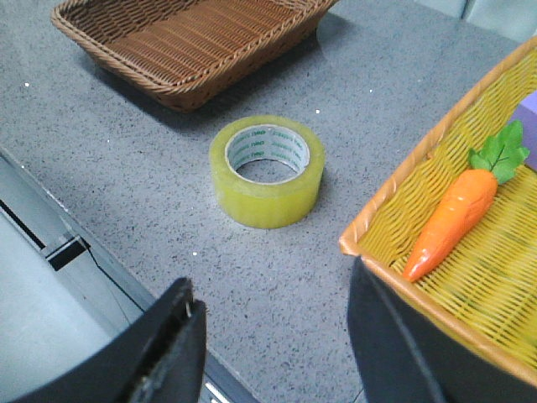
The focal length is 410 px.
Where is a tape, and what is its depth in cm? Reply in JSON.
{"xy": [258, 205], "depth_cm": 37.0}
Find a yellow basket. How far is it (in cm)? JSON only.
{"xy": [478, 297], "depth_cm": 35.0}
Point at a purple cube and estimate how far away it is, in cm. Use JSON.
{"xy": [526, 109], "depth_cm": 41.1}
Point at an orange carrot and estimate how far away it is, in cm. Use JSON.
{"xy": [468, 197], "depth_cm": 37.4}
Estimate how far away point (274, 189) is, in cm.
36.6
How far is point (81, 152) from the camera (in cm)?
45.3
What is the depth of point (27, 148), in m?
0.455
